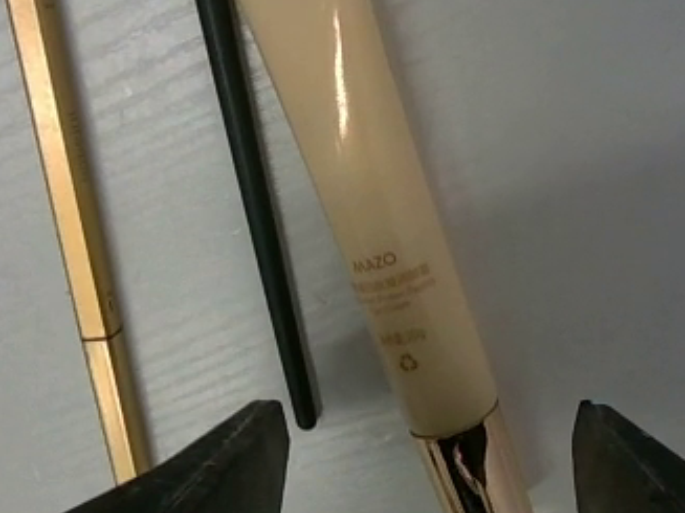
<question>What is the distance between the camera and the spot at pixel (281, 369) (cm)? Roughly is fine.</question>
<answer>About 17 centimeters</answer>
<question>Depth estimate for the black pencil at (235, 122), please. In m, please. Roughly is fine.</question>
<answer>About 0.15 meters</answer>
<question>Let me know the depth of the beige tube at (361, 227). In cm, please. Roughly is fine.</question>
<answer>About 14 centimeters</answer>
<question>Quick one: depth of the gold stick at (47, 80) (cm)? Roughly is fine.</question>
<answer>About 15 centimeters</answer>
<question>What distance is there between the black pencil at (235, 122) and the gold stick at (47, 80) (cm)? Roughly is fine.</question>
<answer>About 3 centimeters</answer>
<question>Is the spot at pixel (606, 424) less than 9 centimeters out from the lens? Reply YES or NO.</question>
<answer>NO</answer>
